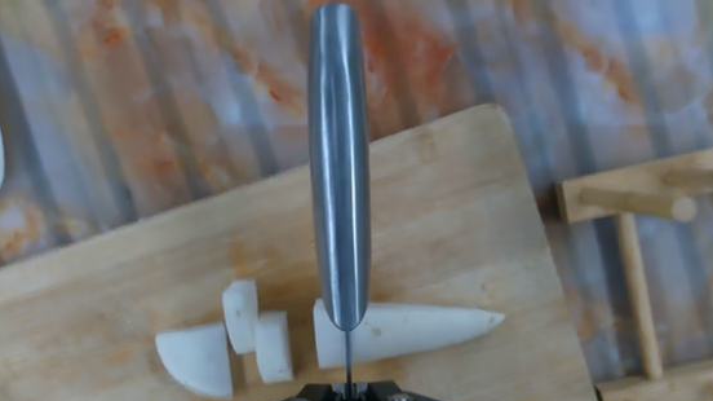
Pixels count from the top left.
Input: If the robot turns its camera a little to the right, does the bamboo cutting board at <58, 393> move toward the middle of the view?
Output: no
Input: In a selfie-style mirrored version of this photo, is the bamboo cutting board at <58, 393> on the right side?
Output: yes
